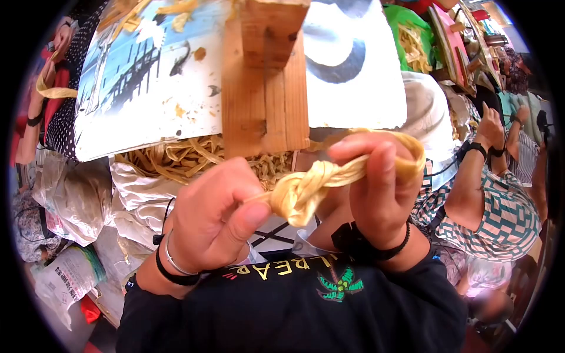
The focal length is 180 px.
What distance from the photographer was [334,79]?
0.659 feet

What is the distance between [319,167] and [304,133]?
0.078m

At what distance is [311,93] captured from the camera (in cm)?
20.2

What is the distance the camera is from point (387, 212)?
122 millimetres

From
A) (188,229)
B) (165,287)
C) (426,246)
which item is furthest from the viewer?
(426,246)

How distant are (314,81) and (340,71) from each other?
41 millimetres

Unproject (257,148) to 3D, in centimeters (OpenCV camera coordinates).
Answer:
(-2.7, -3.2, 17.4)

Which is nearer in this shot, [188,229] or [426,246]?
[188,229]

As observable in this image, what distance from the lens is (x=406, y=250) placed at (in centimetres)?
18.9

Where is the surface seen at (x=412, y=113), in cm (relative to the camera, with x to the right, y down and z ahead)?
(29.6, -15.9, 31.9)

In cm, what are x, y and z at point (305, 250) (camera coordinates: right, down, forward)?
(4.5, 15.0, 37.6)

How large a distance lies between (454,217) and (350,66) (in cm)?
41.3

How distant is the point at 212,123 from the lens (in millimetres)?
190

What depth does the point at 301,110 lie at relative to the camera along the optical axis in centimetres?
17.1

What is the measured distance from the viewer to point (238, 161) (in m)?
0.122

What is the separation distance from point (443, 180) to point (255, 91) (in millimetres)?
522

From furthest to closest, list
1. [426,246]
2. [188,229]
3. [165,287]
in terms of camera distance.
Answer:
[426,246] → [165,287] → [188,229]

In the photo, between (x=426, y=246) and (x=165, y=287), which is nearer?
(x=165, y=287)

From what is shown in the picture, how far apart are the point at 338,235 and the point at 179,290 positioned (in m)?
0.228

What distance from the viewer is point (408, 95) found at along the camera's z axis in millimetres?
302

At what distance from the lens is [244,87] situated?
6.13 inches

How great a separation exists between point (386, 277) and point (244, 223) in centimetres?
21.4
